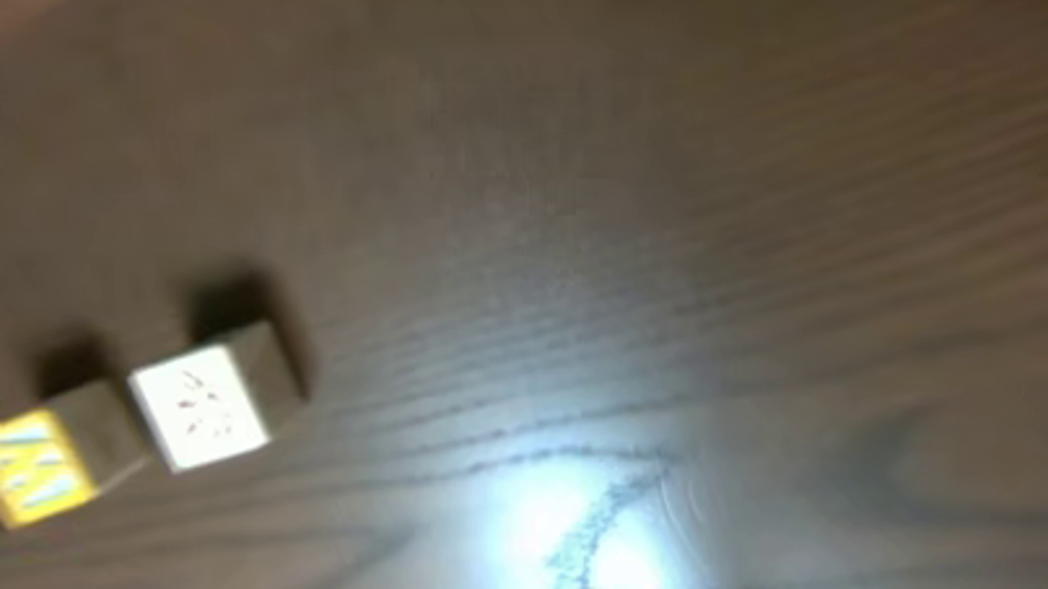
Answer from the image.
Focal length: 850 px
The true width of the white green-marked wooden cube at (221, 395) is 4 centimeters.
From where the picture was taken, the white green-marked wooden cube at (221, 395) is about 23 centimeters away.
